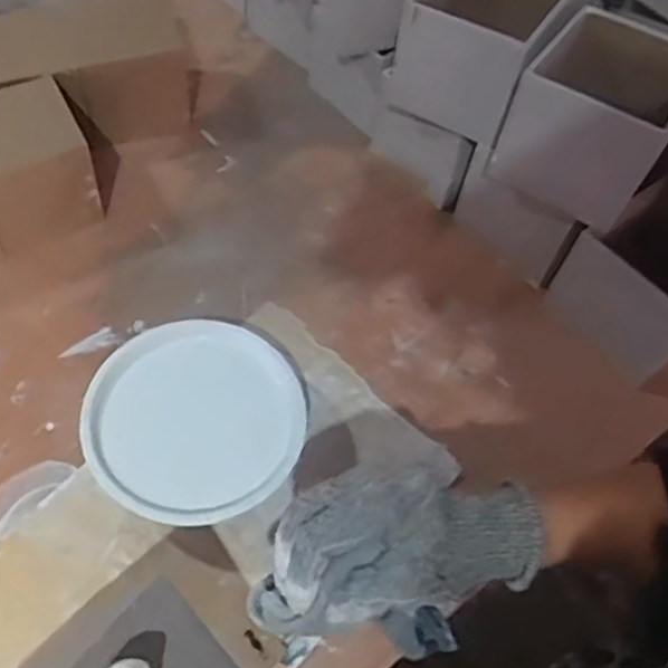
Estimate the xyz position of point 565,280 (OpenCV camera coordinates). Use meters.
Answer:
(0.201, -0.048, 0.682)

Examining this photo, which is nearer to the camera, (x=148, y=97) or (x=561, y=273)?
(x=561, y=273)

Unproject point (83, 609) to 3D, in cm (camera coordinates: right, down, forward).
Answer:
(-18.9, 20.7, 54.2)

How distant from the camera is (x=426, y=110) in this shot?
0.695 m

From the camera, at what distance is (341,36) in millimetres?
756

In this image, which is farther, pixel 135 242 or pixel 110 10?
pixel 110 10

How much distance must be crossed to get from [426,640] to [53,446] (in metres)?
0.341

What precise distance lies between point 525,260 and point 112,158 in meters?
0.448

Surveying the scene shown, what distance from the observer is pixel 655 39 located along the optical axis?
0.604 meters

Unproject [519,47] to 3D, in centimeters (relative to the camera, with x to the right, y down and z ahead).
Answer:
(14.5, -22.8, 60.0)

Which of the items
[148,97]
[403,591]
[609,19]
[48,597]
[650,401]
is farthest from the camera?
[148,97]

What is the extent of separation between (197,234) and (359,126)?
237 millimetres

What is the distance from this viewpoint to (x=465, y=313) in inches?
27.92

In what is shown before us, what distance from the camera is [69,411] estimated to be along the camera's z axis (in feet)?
2.069

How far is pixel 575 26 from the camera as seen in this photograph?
0.600 m

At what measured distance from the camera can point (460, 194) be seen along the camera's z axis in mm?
747

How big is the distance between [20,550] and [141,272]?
0.910ft

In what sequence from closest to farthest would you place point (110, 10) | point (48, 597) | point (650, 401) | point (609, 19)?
point (48, 597) < point (609, 19) < point (650, 401) < point (110, 10)

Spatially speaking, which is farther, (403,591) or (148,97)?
(148,97)

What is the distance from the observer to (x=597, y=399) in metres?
0.681

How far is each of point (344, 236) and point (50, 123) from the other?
305 mm

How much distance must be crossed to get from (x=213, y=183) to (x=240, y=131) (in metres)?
0.113

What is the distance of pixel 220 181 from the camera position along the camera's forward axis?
2.435 ft
